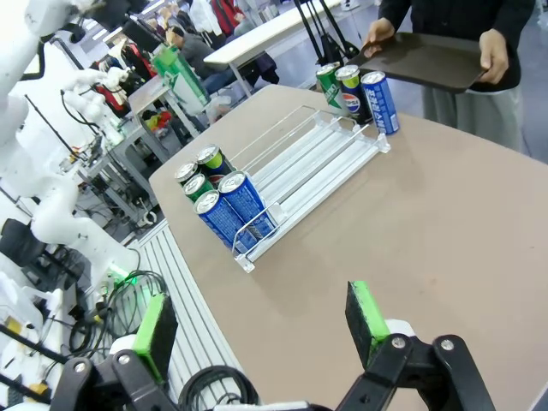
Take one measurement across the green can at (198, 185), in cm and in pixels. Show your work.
Real size ~ 4.9 cm
Opposite edges: (185, 194), (207, 180)
Size in pixels = sqrt((207 - 185)**2 + (194 - 180)**2) = 26 px
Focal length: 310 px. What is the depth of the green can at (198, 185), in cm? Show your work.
Distance from the camera = focal length * real size / size in pixels = 310 * 4.9 / 26 = 58.4 cm
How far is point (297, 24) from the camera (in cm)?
188.0
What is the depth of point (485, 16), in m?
0.537
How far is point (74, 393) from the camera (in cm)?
7.2
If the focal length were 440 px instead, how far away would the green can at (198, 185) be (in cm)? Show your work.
Distance from the camera = focal length * real size / size in pixels = 440 * 4.9 / 26 = 82.9 cm
